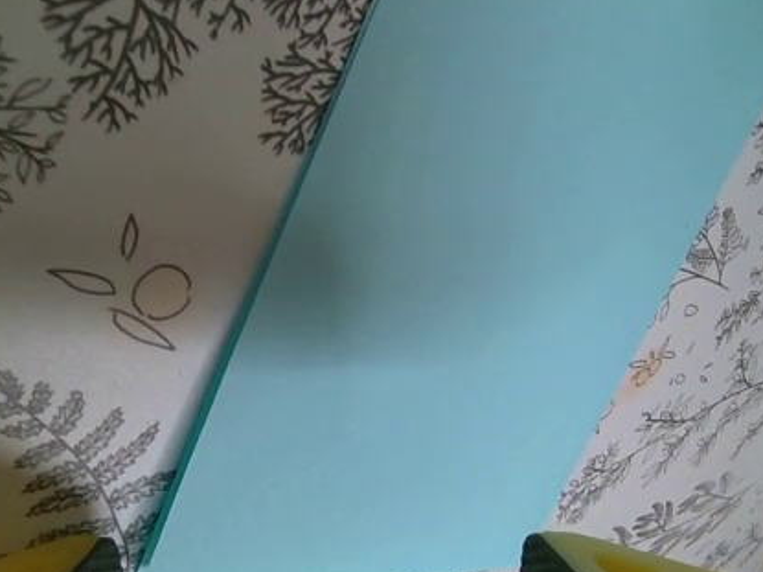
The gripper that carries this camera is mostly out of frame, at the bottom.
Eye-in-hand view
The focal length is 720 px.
left or right of the jaws: the paper at x=581, y=35
Right.
how much further does the gripper need to advance to be level with the paper at x=581, y=35
About 40 mm.
Looking at the wrist camera feed, what's the up/down separation between the paper at x=581, y=35 and the gripper's pointing line?
Up: 62 mm.
